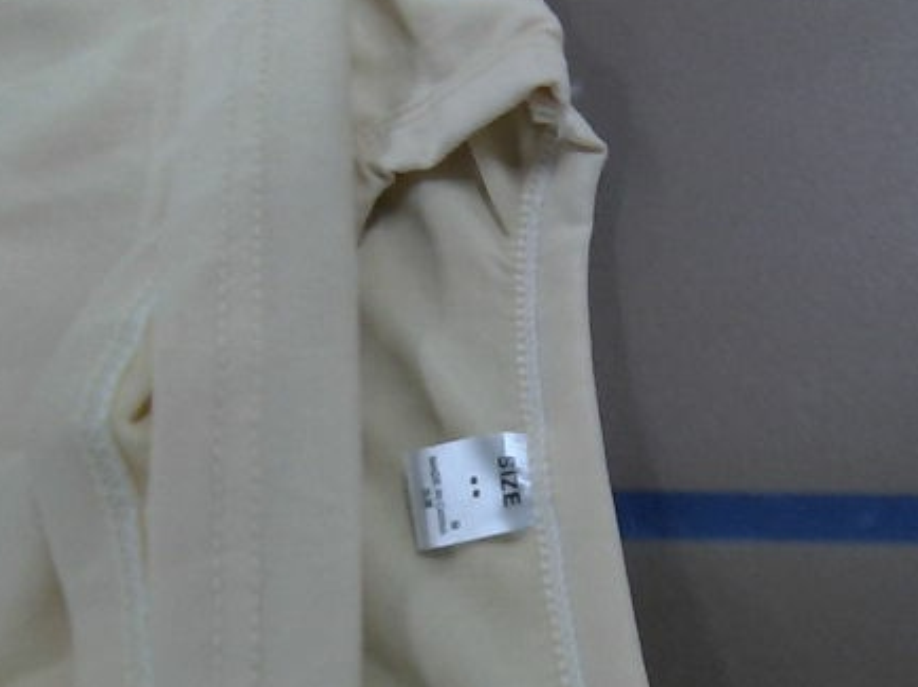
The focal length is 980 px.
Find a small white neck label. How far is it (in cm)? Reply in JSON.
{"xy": [470, 491], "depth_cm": 19.1}
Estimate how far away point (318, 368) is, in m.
0.18
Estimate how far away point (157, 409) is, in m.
0.18
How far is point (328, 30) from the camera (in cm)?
19.9
